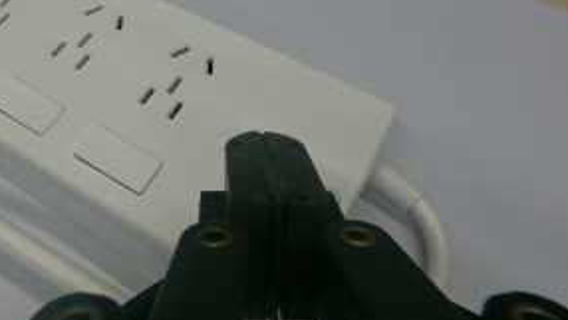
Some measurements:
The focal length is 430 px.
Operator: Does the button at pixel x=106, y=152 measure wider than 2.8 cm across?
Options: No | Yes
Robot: No
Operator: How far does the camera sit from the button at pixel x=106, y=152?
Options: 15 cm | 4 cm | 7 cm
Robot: 15 cm
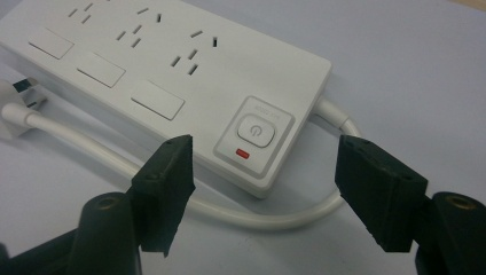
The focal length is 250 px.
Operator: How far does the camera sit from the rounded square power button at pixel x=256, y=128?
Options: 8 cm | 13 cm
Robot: 13 cm
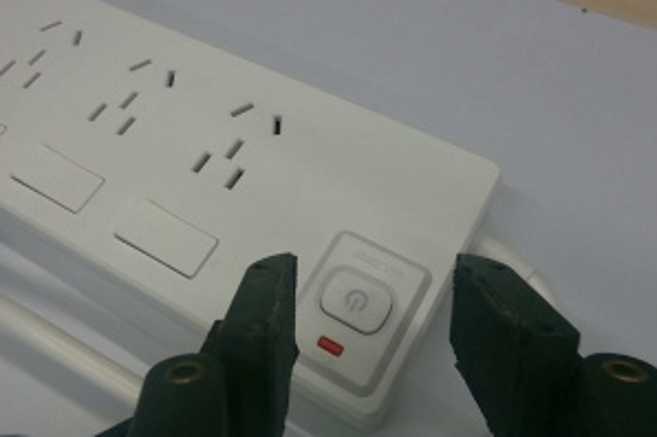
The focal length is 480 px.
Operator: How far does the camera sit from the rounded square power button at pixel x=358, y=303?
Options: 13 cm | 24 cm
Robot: 13 cm
